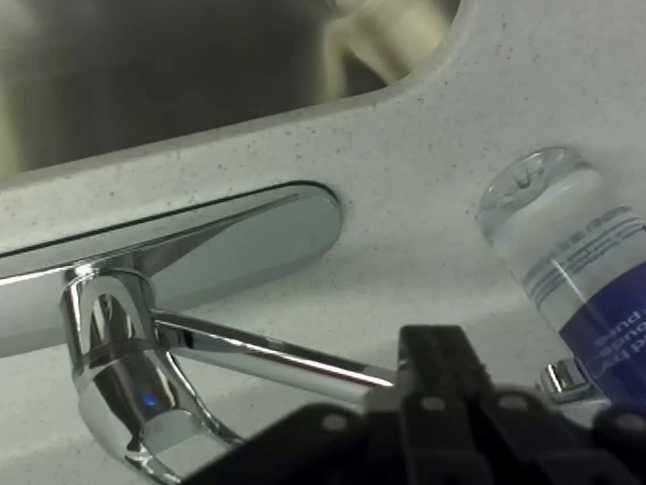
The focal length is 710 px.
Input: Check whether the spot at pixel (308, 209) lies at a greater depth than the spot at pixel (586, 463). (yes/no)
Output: yes
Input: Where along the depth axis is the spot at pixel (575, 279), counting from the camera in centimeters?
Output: 37.9
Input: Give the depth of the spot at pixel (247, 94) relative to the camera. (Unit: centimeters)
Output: 42.1
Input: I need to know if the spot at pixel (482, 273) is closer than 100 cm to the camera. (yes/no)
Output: yes
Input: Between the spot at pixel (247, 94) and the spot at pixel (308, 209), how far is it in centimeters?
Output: 9.4
